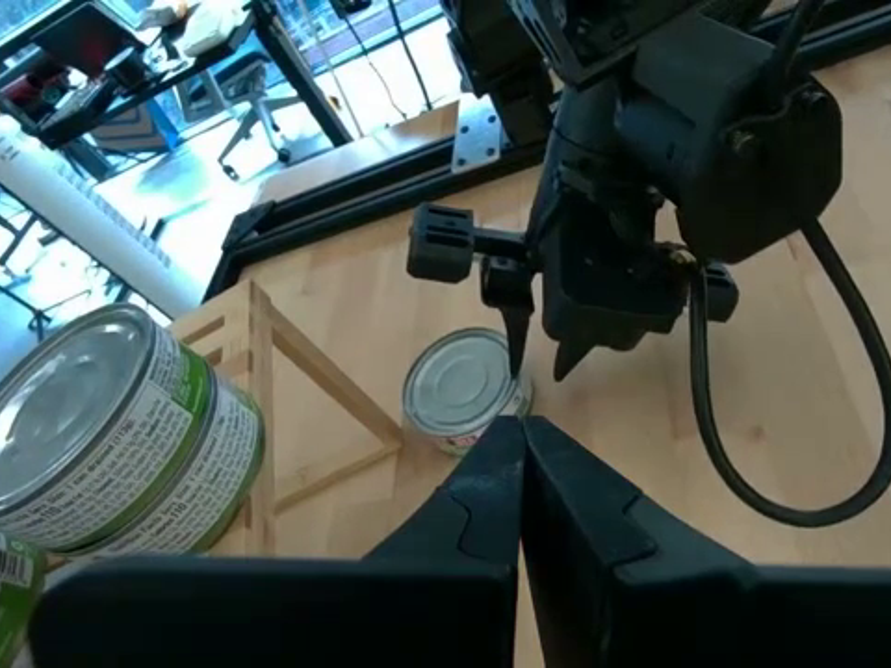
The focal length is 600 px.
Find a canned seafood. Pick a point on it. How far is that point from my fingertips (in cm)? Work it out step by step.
Where the fingertips would meet: pixel (519, 445), depth ~ 11.0 cm
Canned seafood: pixel (461, 390), depth ~ 38.9 cm
Forward = object depth - fingertip depth = 38.9 - 11.0 = 27.9 cm
Right of the fingertips ~ -1.2 cm
Down from the fingertips ~ 1.4 cm
Total distance = sqrt(forward**2 + right**2 + down**2) = sqrt(27.9**2 + (-1.2)**2 + 1.4**2) = 28.0 cm
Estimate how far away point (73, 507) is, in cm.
18.5
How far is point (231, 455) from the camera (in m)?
0.22
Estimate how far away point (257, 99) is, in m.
2.90
